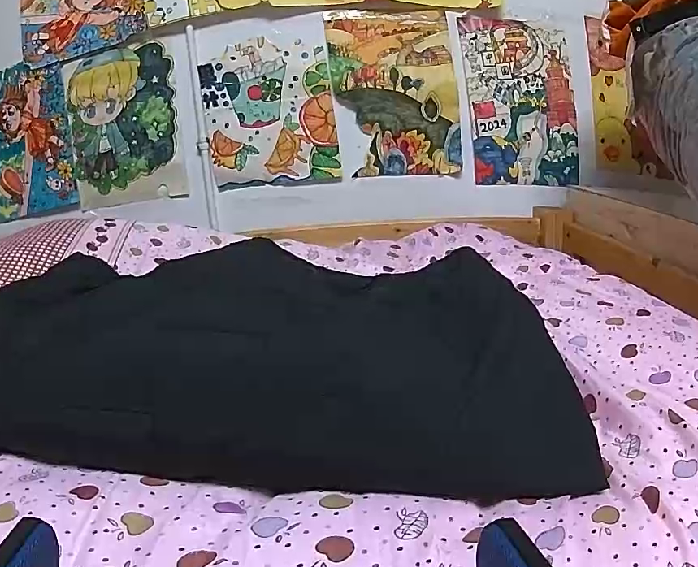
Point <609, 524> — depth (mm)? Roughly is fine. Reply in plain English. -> It's about 230 mm away.
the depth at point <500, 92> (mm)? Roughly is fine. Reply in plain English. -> That's 986 mm.
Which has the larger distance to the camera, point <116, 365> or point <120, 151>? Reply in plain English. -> Point <120, 151> sits farther back.
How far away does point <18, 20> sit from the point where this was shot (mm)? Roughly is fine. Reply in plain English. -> It's 878 mm away.
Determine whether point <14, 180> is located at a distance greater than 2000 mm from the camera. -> No
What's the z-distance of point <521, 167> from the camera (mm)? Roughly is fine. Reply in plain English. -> 1030 mm or so.
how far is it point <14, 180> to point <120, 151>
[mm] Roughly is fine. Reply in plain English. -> My estimate is 286 mm.
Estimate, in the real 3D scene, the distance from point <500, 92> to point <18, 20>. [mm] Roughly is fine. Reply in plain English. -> Straight line: 1077 mm.
